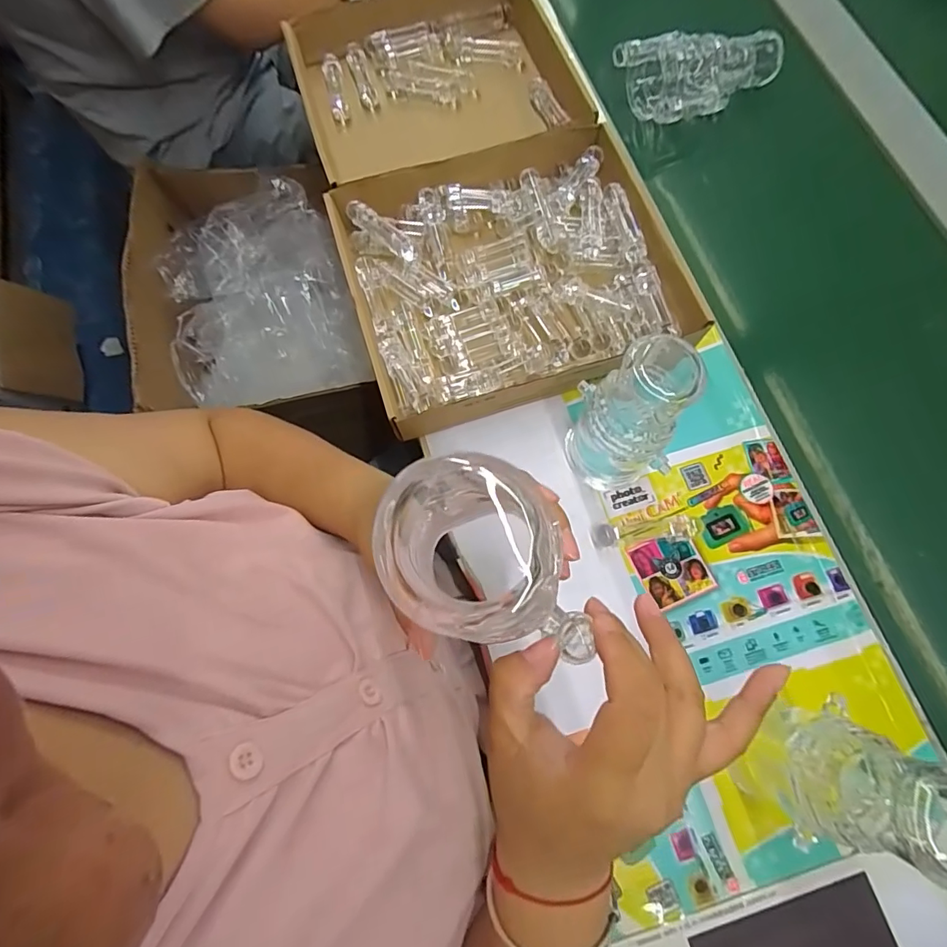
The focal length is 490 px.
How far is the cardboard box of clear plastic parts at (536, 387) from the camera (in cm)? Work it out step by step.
Opposite edges: (358, 319), (664, 224)
True size ~ 33.4 cm
Apparent size = sqrt((664 - 358)**2 + (319 - 224)**2) = 320 px
Depth = focal length * true size / apparent size = 490 * 33.4 / 320 = 51.1 cm
